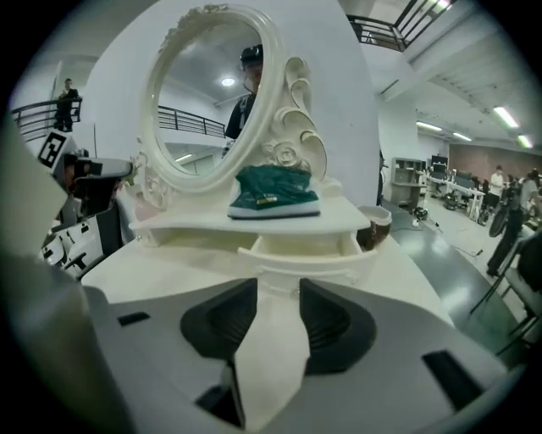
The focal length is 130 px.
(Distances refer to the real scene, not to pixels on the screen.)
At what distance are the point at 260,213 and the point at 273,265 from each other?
0.081 meters

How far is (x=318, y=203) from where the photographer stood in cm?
18.3

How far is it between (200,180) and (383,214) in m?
0.460

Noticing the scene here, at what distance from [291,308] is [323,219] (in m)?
0.137

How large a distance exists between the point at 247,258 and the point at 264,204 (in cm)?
8.1

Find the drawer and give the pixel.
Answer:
(295,250)

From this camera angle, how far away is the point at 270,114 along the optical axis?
0.224 meters

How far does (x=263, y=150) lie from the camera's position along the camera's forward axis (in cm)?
26.6

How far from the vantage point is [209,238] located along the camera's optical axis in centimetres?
35.9

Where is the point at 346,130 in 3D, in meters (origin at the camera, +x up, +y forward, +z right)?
(0.197, 0.241, 0.169)

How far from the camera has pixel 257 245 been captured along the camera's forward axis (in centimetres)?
18.7

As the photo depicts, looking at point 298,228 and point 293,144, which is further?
point 293,144

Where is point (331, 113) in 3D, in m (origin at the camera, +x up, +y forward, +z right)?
(0.233, 0.229, 0.131)

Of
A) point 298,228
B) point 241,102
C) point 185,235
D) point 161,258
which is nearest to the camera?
point 298,228

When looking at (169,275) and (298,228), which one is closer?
(298,228)

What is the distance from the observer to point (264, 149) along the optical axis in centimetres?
26.4

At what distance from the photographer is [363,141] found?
0.244 metres

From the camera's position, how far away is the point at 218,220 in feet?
0.770
